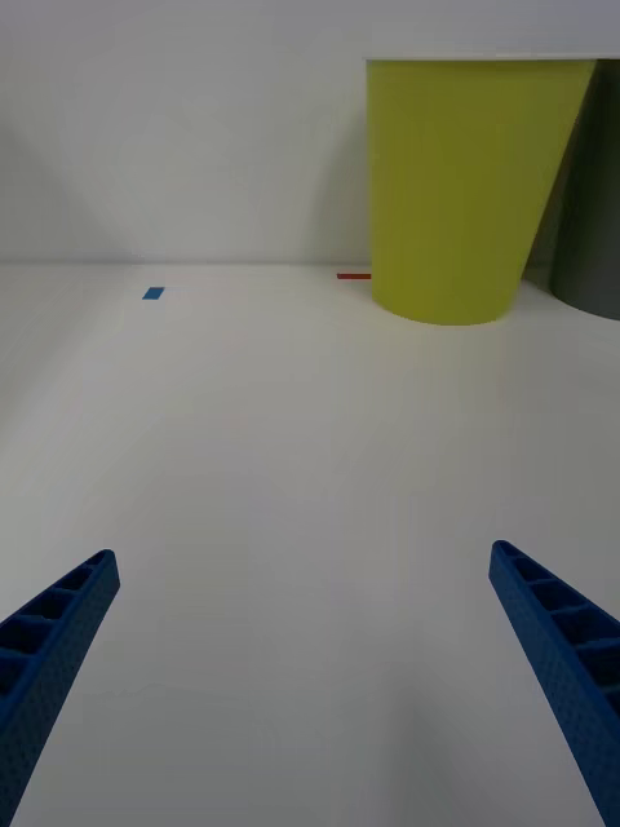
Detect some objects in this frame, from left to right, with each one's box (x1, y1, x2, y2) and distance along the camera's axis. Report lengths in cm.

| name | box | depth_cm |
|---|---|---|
| yellow-green cup | [367, 61, 594, 324] | 42.2 |
| dark gray cup | [550, 61, 620, 319] | 53.2 |

